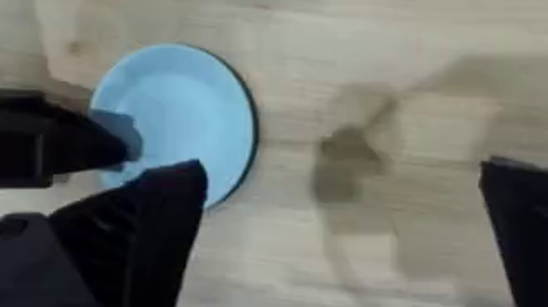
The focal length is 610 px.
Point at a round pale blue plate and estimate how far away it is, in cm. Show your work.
Pixel: (171, 100)
Edge pixels: (92, 105), (256, 138)
Size in pixels = sqrt((256 - 92)^2 + (138 - 105)^2) = 167 px
Actual size ≈ 11.5 cm
Depth = focal length * actual size / size in pixels = 610 * 11.5 / 167 = 42.0 cm
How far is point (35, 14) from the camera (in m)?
0.42
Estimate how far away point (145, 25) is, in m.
0.41
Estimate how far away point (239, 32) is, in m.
0.40
